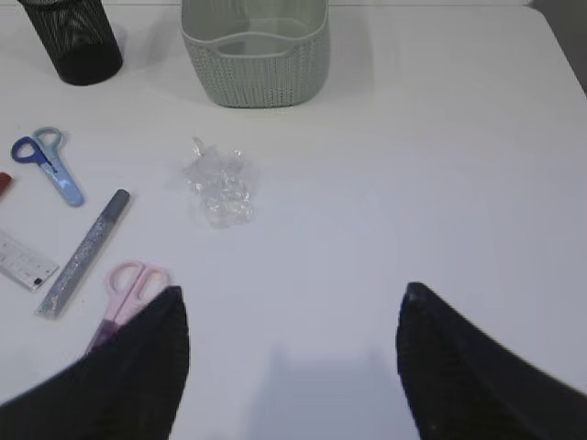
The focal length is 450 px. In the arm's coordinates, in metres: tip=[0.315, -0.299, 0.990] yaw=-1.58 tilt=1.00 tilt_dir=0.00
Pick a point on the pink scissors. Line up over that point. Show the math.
Pink scissors: at (127, 302)
Going straight down, the gripper lands at: (290, 417)
Offset right in the image ≈ -0.133 m
Offset up in the image ≈ 0.090 m
Image right, in the arm's axes = (cos(yaw), sin(yaw)) = (cos(-1.58), sin(-1.58)) = (-0.009, -1.000)
Image up, in the arm's axes = (-sin(yaw), cos(yaw)) = (1.000, -0.009)
Move = offset right × image right + offset up × image up = -0.133 × (-0.009, -1.000) + 0.090 × (1.000, -0.009) = (0.091, 0.132) m
Goal = tip + move = (0.315, -0.299) + (0.091, 0.132) = (0.406, -0.167) m
Length of the move = √(0.091² + 0.132²) = 0.160 m
Already lined up (within 0.02 m)? 0.160 ≥ 0.02, so no
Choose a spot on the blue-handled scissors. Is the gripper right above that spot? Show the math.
Blue-handled scissors: at (43, 156)
Going straight down, the gripper lands at: (290, 417)
Offset right in the image ≈ -0.251 m
Offset up in the image ≈ 0.255 m
Image right, in the arm's axes = (cos(yaw), sin(yaw)) = (cos(-1.58), sin(-1.58)) = (-0.009, -1.000)
Image up, in the arm's axes = (-sin(yaw), cos(yaw)) = (1.000, -0.009)
Move = offset right × image right + offset up × image up = -0.251 × (-0.009, -1.000) + 0.255 × (1.000, -0.009) = (0.257, 0.249) m
Goal = tip + move = (0.315, -0.299) + (0.257, 0.249) = (0.572, -0.050) m
Length of the move = √(0.257² + 0.249²) = 0.358 m
Lined up (within 0.02 m)? 0.358 ≥ 0.02, so no
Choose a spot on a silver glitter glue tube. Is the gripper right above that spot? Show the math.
Silver glitter glue tube: at (61, 291)
Going straight down, the gripper lands at: (290, 417)
Offset right in the image ≈ -0.186 m
Offset up in the image ≈ 0.099 m
Image right, in the arm's axes = (cos(yaw), sin(yaw)) = (cos(-1.58), sin(-1.58)) = (-0.009, -1.000)
Image up, in the arm's axes = (-sin(yaw), cos(yaw)) = (1.000, -0.009)
Move = offset right × image right + offset up × image up = -0.186 × (-0.009, -1.000) + 0.099 × (1.000, -0.009) = (0.101, 0.185) m
Goal = tip + move = (0.315, -0.299) + (0.101, 0.185) = (0.416, -0.114) m
Length of the move = √(0.101² + 0.185²) = 0.211 m
Lined up (within 0.02 m)? 0.211 ≥ 0.02, so no
